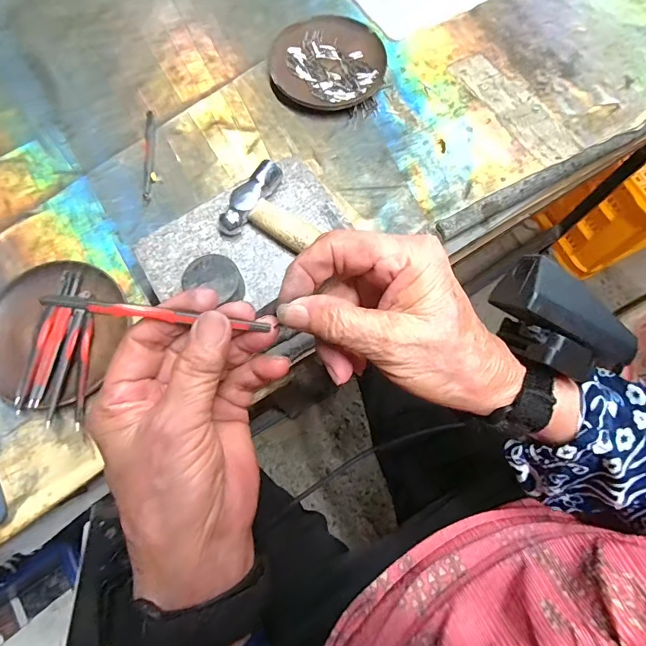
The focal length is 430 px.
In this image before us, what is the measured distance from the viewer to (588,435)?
21.2cm

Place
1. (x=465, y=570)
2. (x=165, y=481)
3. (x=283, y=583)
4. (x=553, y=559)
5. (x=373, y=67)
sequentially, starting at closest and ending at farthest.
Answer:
(x=165, y=481), (x=553, y=559), (x=465, y=570), (x=283, y=583), (x=373, y=67)

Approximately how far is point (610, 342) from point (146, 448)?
216 millimetres

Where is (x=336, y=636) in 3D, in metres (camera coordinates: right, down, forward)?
(0.010, 0.216, 0.300)

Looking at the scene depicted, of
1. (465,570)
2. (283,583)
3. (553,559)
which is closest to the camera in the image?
(553,559)

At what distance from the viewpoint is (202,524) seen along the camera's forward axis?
0.177m

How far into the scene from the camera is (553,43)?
1.469 feet

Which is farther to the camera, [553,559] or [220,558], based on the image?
[553,559]

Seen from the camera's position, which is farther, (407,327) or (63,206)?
(63,206)

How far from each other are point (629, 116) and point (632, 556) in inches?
16.23

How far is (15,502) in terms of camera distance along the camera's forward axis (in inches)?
12.53

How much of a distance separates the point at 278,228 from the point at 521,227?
33.11 inches

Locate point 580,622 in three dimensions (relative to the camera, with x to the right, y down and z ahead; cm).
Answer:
(11.4, 13.2, 18.9)

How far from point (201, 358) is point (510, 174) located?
347 millimetres

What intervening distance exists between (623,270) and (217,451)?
114.5cm

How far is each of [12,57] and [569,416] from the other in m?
0.592

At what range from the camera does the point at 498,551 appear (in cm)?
27.3

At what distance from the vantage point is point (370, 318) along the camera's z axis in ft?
0.633

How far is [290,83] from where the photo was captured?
16.46 inches

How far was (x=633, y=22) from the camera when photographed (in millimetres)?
461

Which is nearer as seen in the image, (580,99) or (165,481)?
(165,481)

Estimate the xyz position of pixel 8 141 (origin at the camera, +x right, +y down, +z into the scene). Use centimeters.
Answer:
(-29.3, -17.0, 40.0)

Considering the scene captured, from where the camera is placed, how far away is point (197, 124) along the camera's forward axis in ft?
1.335
